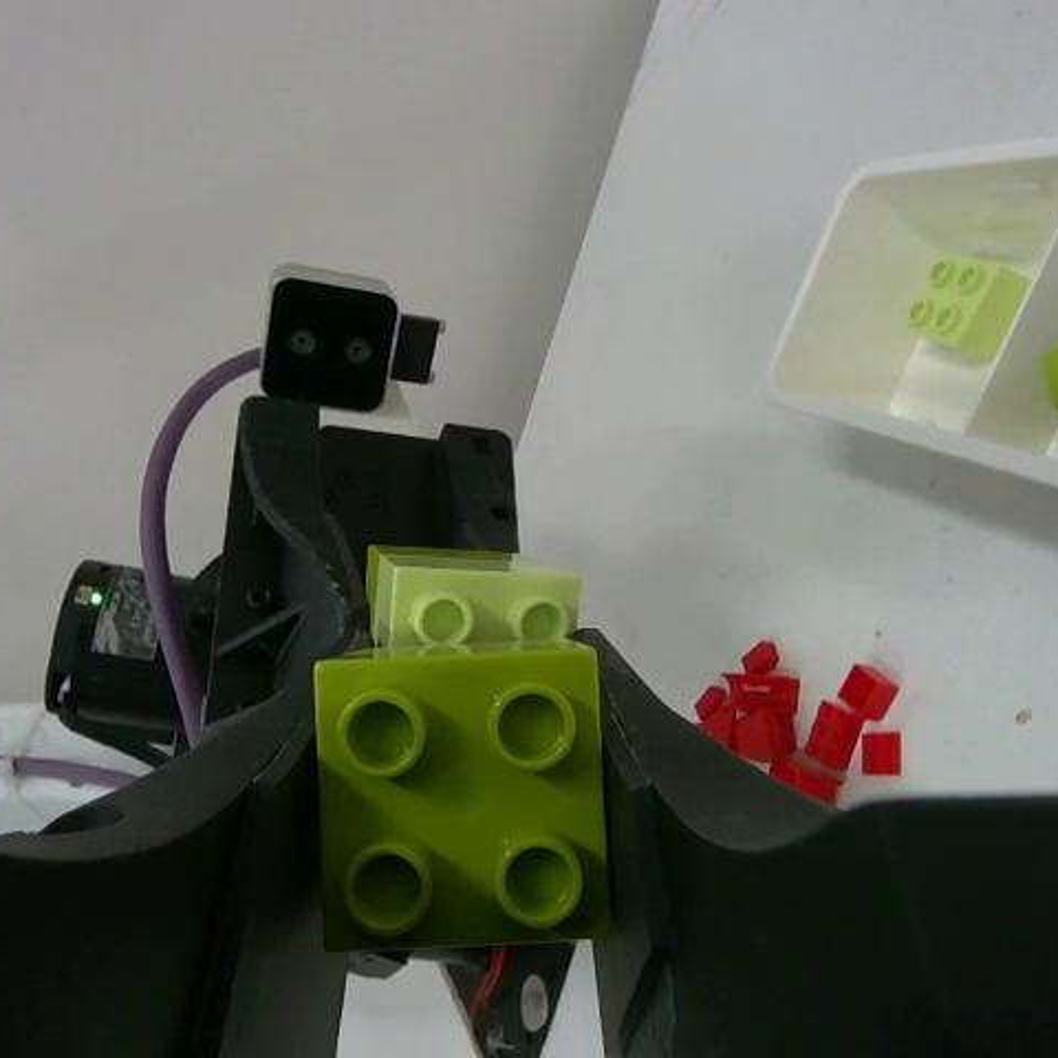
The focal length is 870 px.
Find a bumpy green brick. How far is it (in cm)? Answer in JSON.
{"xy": [970, 303], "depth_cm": 31.3}
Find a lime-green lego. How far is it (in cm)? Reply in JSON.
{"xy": [455, 750], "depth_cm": 9.6}
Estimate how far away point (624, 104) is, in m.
0.834
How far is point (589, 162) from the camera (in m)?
0.831
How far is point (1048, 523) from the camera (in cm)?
29.2
